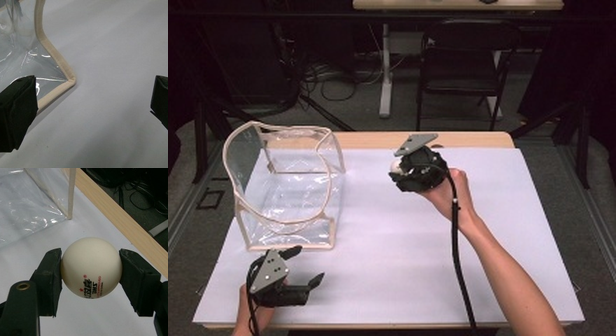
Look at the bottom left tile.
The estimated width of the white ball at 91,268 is 3.5cm.
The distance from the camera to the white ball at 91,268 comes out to 8.0cm.
